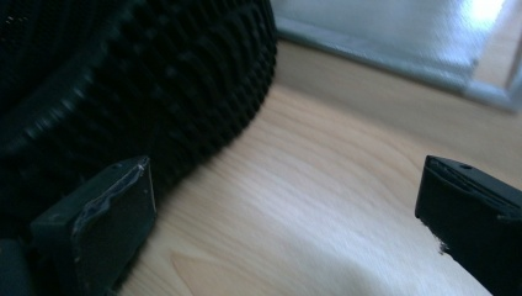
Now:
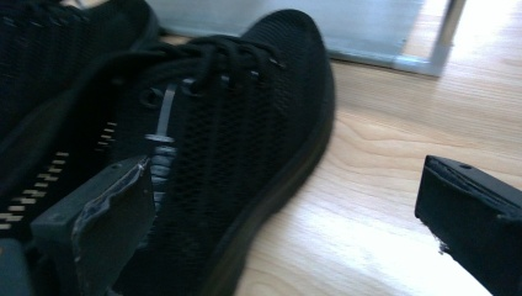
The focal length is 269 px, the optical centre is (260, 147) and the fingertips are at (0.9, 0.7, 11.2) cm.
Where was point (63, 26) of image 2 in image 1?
out of view
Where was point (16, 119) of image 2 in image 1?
[11, 97]
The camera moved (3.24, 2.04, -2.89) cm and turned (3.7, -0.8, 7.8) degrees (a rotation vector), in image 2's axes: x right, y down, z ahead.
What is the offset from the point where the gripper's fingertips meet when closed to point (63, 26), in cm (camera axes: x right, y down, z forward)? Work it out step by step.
Same point in image 1: out of view, so can't triangulate
Estimated depth ≈ 24.8 cm
Right of the camera ≈ -18.4 cm
Down from the camera ≈ -11.3 cm
Offset = (right, down, depth) − fingertips = (-18.4, -11.3, 24.8) − (0.9, 0.7, 11.2) = (-19.3, -12.0, 13.6) cm
Between the fingers? no
